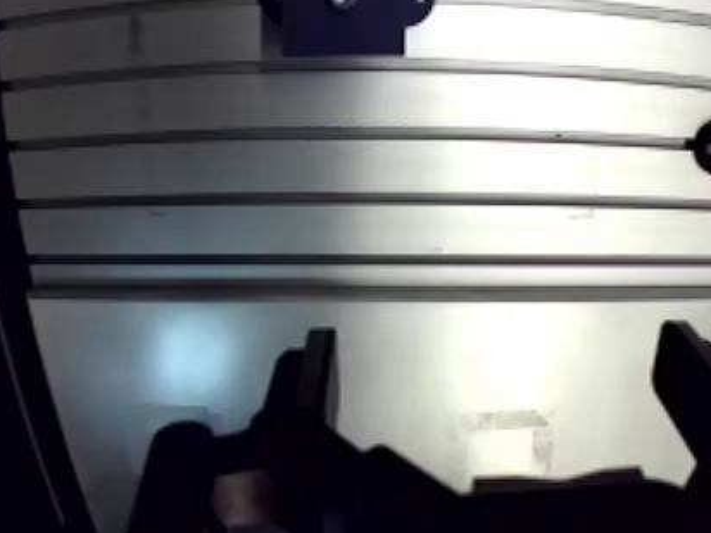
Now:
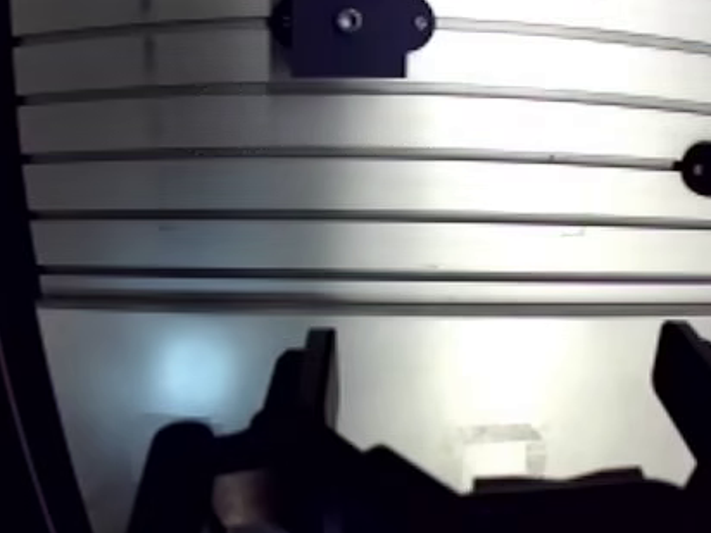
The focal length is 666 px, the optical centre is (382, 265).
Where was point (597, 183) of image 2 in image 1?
[607, 163]
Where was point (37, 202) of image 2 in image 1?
[24, 190]
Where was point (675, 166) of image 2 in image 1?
[687, 145]
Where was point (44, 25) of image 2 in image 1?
[26, 7]
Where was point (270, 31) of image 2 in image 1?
[261, 8]
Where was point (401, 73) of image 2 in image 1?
[400, 49]
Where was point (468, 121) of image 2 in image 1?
[471, 99]
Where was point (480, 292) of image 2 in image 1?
[485, 276]
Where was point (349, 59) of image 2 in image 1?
[344, 36]
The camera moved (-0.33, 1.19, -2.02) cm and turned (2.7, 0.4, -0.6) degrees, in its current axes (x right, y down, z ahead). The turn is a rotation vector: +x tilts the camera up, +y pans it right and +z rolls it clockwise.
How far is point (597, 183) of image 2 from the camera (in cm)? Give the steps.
In image 1: (607, 163)
Lens distortion: too large to triangulate
Estimated depth: about 51.0 cm
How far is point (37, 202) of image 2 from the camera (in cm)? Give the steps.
In image 1: (24, 190)
Lens distortion: too large to triangulate
Estimated depth: about 50.8 cm
